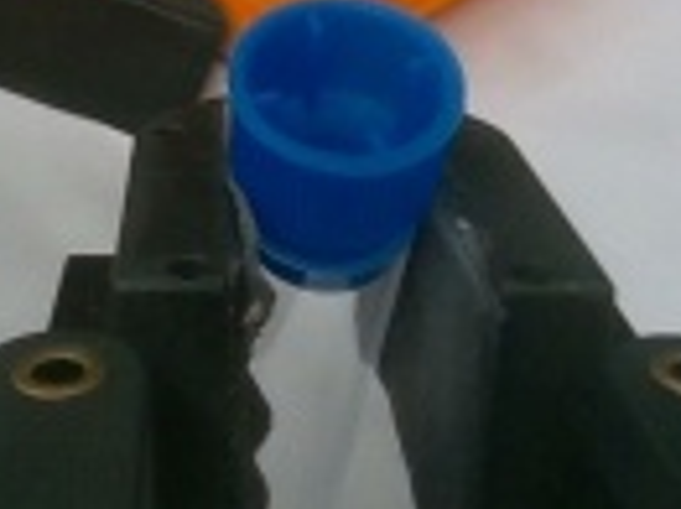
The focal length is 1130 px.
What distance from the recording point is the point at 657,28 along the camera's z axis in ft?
1.091

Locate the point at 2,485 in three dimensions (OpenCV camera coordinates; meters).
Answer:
(-0.016, 0.011, 0.053)

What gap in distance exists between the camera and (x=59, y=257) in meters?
0.281

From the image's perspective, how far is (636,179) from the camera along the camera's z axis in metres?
0.297

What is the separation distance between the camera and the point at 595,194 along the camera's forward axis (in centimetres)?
29.3

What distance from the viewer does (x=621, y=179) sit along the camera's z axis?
0.297 m

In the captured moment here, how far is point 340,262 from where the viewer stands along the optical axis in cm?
7.7

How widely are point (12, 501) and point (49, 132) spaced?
268 mm

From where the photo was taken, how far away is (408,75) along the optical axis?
2.95 inches

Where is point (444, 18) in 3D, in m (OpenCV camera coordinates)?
(0.030, -0.071, 0.337)

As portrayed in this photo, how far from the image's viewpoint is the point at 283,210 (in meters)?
0.074

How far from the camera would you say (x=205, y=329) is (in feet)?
0.220

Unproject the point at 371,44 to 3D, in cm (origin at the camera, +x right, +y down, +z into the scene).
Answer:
(0.2, -1.4, 7.5)

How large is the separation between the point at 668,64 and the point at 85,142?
16.3 centimetres

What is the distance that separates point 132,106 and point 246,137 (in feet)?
0.271
